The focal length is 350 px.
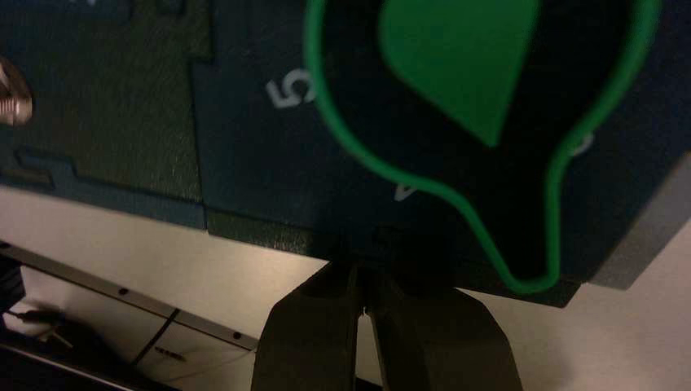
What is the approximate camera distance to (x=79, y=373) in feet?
0.982

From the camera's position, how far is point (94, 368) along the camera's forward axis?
0.307 m

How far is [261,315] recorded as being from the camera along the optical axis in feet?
0.824

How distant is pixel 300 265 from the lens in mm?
220

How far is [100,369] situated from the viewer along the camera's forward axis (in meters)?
0.309
